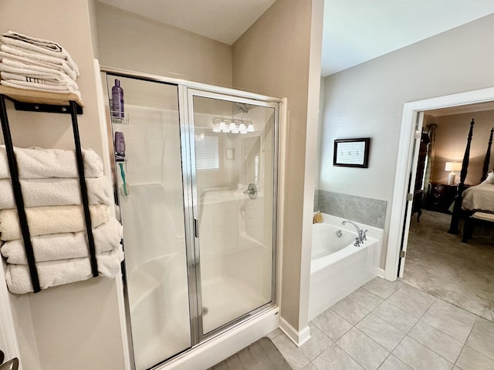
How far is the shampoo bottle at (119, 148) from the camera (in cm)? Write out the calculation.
Endpoints: (118, 131), (120, 161)
Real size: about 18.3 cm
Apparent size = sqrt((120 - 118)^2 + (161 - 131)^2) = 30 px
Focal length: about 190 px
Distance from the camera = focal length * real size / apparent size = 190 * 18.3 / 30 = 115.9 cm
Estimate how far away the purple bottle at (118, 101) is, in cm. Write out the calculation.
Endpoints: (116, 78), (118, 118)
Real size: about 22.8 cm
Apparent size = sqrt((118 - 116)^2 + (118 - 78)^2) = 40 px
Distance from the camera = focal length * real size / apparent size = 190 * 22.8 / 40 = 108.3 cm
